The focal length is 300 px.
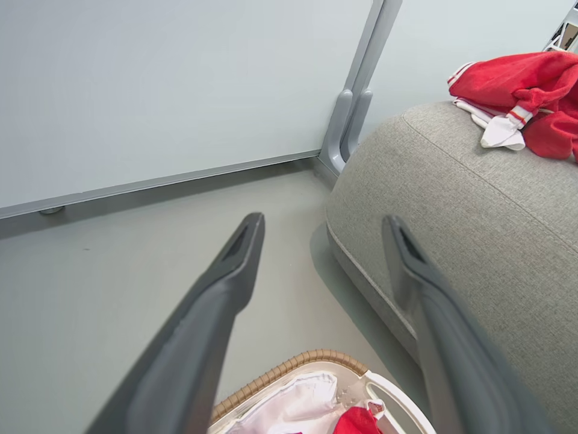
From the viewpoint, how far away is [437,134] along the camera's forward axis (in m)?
0.344

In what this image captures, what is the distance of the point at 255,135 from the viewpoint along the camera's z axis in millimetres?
591

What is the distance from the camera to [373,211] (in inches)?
15.48

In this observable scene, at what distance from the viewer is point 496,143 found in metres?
0.303

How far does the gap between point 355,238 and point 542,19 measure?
111.6 centimetres

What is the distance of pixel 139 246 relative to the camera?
1.723ft

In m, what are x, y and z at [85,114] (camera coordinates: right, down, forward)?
(-0.274, -0.139, 0.404)

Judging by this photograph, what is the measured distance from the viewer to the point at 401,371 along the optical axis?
46.0 cm

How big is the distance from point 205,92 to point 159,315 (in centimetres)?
35.0

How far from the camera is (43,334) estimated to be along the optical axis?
1.315 feet

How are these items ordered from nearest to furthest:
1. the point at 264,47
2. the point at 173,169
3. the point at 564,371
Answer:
1. the point at 564,371
2. the point at 264,47
3. the point at 173,169

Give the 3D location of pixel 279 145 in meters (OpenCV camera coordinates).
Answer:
(-0.021, -0.159, 0.647)

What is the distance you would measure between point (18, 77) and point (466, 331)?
48.1 centimetres

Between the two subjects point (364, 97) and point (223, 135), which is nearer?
point (223, 135)

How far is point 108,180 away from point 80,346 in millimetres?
249

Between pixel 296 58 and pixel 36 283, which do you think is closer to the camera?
pixel 36 283

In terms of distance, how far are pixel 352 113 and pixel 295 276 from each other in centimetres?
41.9

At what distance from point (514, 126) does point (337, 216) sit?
258mm

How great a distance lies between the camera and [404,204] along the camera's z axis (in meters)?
0.351

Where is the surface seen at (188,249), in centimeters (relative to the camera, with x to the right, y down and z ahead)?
(-17.8, 5.8, 54.1)

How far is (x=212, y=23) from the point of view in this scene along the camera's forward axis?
0.405 m

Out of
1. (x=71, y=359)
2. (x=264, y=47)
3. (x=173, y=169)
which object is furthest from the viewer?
(x=173, y=169)

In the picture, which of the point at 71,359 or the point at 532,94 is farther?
the point at 71,359
